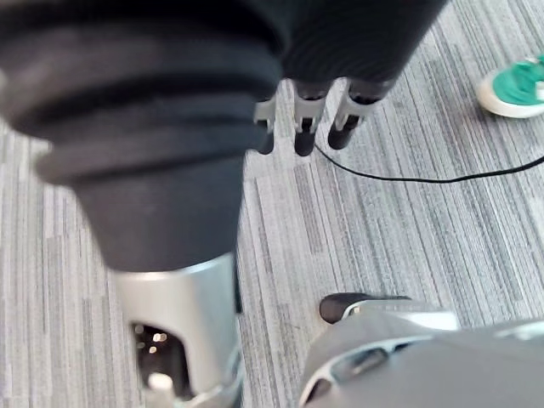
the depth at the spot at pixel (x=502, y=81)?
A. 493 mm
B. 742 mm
A. 493 mm
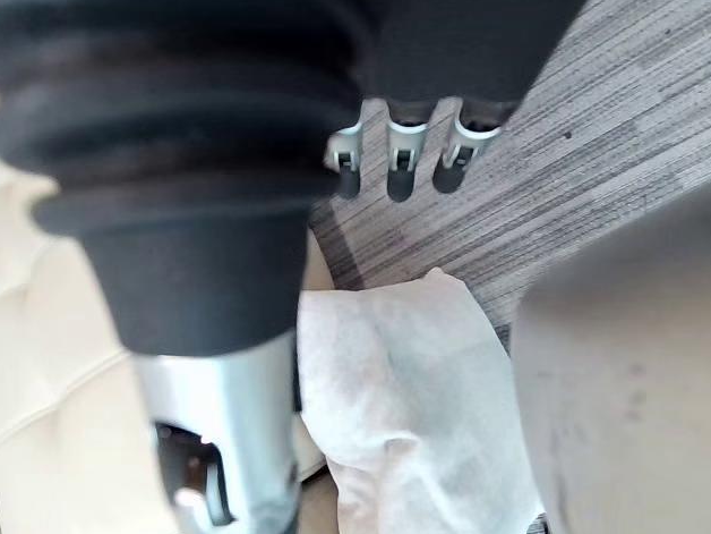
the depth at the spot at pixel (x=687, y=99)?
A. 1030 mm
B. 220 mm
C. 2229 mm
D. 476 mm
D. 476 mm
